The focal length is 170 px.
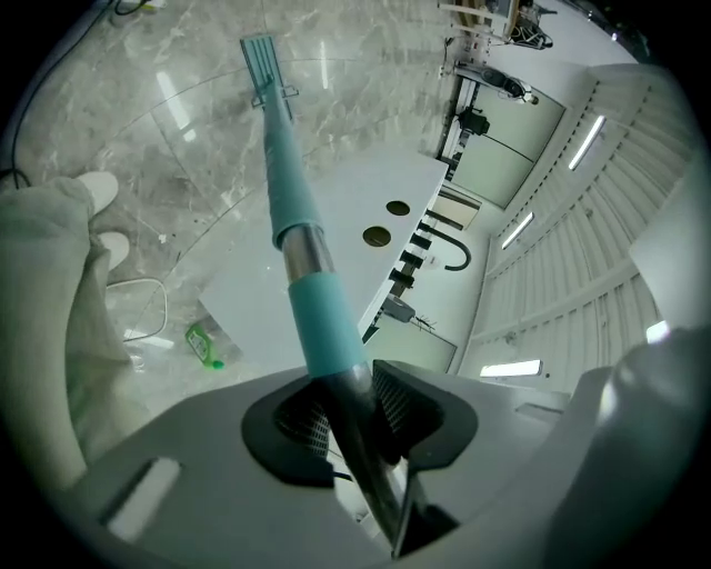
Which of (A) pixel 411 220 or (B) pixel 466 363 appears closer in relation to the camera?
(A) pixel 411 220

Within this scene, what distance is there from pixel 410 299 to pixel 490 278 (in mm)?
2396

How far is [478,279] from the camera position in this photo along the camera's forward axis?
4.032m

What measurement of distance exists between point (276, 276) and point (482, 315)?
455.6cm

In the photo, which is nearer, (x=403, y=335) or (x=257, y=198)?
(x=257, y=198)

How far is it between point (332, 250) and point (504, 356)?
3456mm

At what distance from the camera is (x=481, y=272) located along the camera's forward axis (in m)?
4.100

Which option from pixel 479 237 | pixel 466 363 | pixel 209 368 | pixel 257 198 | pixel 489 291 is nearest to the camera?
pixel 209 368

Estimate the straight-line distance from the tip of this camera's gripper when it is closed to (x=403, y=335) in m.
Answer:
3.826

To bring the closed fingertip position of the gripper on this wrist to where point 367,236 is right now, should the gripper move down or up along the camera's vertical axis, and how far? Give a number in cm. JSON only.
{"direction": "up", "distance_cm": 23.0}

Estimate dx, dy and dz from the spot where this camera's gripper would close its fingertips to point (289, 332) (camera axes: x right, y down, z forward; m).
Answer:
(-0.200, 0.091, 0.347)

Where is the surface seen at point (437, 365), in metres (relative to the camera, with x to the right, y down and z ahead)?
(1.845, 1.861, 3.370)

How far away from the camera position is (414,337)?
3.591 meters

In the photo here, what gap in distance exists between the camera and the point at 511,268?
3.103m

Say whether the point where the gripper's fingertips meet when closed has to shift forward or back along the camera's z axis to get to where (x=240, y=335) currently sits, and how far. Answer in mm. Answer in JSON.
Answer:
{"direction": "forward", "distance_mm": 336}

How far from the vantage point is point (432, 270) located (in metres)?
4.121

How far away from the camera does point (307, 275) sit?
0.333 ft

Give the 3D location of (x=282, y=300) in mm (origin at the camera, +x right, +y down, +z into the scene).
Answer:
(-227, 54, 496)

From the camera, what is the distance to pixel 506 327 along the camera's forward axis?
227.5cm

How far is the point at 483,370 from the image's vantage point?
2.459 m

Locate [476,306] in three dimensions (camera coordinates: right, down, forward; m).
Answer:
(3.095, 0.591, 3.764)

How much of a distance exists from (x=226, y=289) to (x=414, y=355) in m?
3.801

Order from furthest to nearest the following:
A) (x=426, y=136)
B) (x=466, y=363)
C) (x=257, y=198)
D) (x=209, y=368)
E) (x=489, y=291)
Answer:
1. (x=489, y=291)
2. (x=466, y=363)
3. (x=426, y=136)
4. (x=257, y=198)
5. (x=209, y=368)

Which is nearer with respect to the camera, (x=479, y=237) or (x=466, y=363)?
(x=466, y=363)

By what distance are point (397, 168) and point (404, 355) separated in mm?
3567

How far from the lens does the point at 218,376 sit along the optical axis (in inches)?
27.88

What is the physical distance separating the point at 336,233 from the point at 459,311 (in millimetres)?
4165
